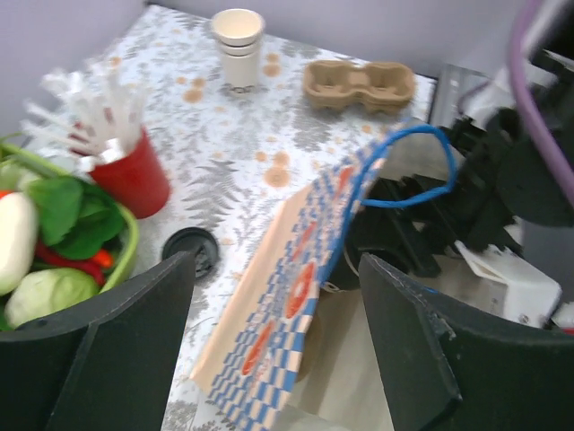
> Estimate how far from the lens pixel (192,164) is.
Approximately 65.0 centimetres.
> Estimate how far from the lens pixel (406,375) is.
Approximately 9.7 centimetres.
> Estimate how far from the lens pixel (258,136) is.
Approximately 68.4 centimetres.
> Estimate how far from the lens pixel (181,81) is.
Approximately 74.7 centimetres.
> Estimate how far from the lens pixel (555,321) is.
Approximately 23.2 centimetres.
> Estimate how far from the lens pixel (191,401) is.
Approximately 47.4 centimetres.
